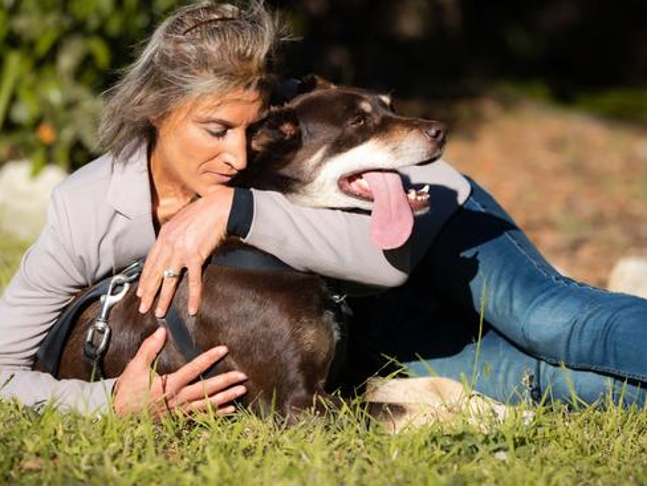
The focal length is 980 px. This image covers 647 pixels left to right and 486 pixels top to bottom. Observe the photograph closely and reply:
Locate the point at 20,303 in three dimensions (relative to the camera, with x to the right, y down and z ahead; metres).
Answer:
(-1.01, 0.20, 3.28)

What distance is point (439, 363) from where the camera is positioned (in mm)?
3853

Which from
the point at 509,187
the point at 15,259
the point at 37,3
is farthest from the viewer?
the point at 509,187

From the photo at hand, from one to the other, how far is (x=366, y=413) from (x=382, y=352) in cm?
78

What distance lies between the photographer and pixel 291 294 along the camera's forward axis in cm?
322

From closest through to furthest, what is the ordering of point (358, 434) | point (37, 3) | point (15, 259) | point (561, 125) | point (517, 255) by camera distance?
point (358, 434), point (517, 255), point (15, 259), point (37, 3), point (561, 125)

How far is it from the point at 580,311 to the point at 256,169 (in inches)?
49.2

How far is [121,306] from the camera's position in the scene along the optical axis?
3307mm

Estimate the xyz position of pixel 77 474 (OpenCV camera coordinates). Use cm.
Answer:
(-69, 65, 277)

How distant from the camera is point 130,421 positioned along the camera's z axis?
309 centimetres

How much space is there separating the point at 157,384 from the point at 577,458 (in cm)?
133

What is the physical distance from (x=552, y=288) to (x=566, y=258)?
266 cm

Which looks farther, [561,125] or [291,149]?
[561,125]

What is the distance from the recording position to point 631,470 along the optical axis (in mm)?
2928

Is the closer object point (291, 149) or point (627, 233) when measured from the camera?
point (291, 149)

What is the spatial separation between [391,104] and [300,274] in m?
0.96

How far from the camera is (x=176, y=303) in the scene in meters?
3.22

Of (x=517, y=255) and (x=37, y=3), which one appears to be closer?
(x=517, y=255)

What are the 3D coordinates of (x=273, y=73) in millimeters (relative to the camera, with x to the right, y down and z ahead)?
(-175, -595, 3455)

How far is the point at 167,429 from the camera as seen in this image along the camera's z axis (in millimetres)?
3130

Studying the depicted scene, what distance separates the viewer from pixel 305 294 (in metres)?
3.23

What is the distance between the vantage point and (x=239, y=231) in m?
3.18

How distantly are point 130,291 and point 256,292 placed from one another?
0.46 metres
